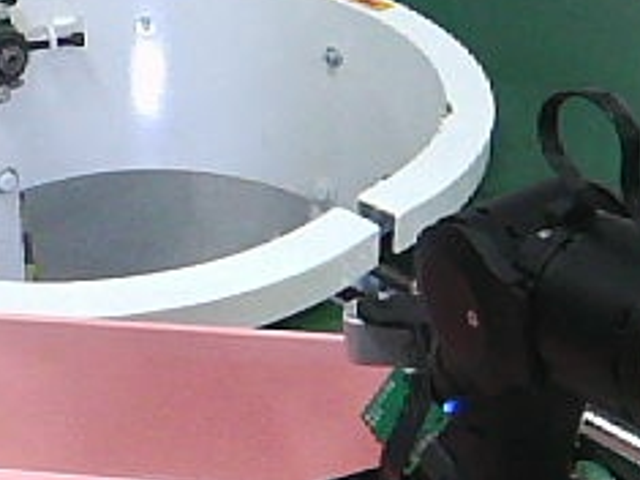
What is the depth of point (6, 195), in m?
1.388
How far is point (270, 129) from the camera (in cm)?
138.1
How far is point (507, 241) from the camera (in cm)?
42.4
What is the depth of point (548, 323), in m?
0.397
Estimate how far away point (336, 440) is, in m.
0.718
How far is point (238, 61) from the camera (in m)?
1.367
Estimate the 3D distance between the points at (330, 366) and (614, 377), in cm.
33.2
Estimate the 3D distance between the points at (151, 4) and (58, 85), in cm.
12.8
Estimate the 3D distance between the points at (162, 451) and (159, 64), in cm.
69.8
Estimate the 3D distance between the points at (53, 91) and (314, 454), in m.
0.724
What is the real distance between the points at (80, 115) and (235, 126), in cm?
16.3
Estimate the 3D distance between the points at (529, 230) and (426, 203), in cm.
52.0
